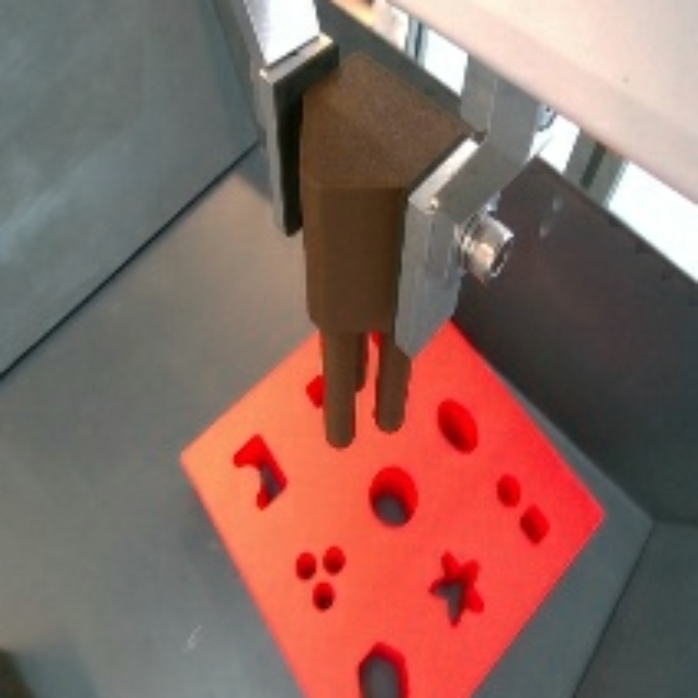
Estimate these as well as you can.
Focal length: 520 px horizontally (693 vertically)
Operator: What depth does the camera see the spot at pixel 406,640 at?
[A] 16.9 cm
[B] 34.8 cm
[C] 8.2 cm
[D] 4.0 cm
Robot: B
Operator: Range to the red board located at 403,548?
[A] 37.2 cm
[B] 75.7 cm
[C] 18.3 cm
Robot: A
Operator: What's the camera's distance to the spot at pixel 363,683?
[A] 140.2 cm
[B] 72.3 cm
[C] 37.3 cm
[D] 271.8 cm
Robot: C
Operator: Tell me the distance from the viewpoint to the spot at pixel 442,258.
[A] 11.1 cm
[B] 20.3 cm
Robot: A
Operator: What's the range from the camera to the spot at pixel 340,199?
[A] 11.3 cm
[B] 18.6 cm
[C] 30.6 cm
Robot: A
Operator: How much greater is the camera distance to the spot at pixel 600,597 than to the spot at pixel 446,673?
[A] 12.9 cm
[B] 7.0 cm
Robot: B
